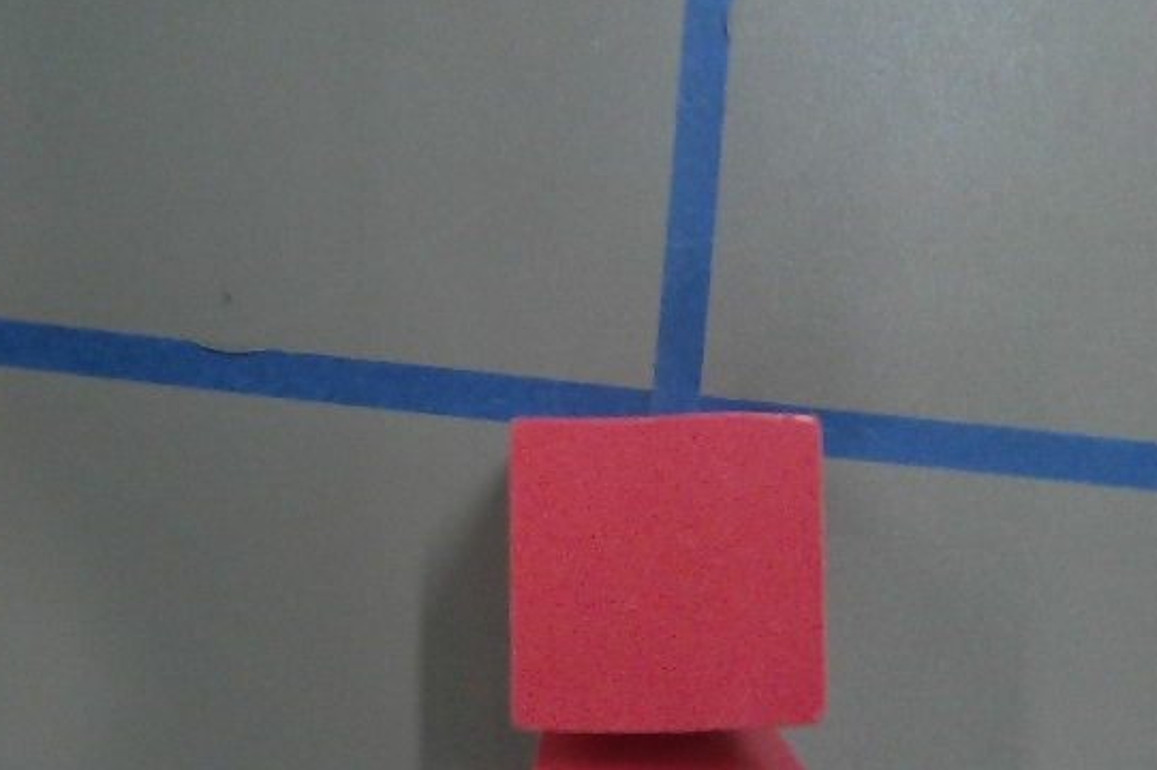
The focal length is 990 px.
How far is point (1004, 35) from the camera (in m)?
0.221
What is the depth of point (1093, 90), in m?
0.220
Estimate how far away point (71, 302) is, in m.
0.228
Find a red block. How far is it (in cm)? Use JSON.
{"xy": [668, 533], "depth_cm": 16.7}
